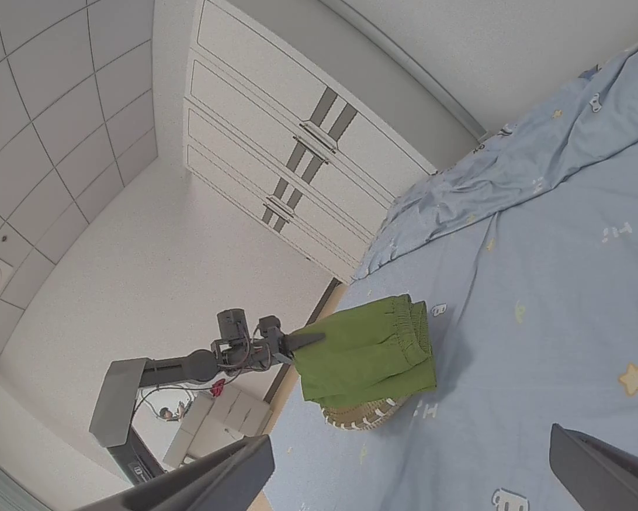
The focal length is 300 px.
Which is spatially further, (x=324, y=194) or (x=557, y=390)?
(x=324, y=194)

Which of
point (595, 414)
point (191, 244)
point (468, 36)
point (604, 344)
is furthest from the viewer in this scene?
point (191, 244)

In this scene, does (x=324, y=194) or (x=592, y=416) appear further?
(x=324, y=194)

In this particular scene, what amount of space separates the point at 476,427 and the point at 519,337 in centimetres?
15.2

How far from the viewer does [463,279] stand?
2.046 ft

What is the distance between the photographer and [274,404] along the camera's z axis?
3.276 m

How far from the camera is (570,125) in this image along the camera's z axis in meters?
0.494

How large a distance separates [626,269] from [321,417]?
2.690 ft

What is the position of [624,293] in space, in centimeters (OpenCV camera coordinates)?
(37.2, 3.9, 24.8)

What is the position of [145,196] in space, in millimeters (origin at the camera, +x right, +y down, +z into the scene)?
(-2208, -754, 3750)

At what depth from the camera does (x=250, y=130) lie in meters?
1.854

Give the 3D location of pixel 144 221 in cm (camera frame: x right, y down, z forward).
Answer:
(-216.3, -44.3, 366.6)

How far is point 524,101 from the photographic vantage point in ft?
4.146

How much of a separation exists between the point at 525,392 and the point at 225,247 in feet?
12.470

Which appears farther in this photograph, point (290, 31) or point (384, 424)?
point (290, 31)

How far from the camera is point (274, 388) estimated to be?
135.34 inches

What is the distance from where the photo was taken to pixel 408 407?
504mm

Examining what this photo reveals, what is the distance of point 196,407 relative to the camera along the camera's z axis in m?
2.938

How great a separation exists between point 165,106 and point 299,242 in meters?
2.129

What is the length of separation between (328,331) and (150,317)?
348.2 centimetres

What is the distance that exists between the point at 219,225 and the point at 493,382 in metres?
3.857

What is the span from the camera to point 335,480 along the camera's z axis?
551 millimetres

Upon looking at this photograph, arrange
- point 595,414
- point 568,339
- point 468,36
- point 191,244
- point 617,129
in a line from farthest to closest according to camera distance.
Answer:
1. point 191,244
2. point 468,36
3. point 617,129
4. point 568,339
5. point 595,414
